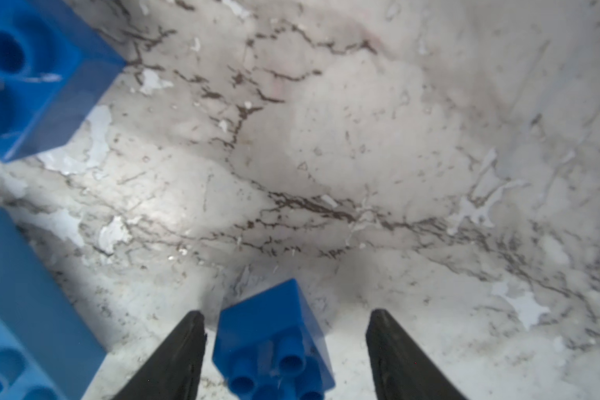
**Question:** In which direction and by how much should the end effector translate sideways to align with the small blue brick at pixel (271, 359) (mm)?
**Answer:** 3 millimetres to the left

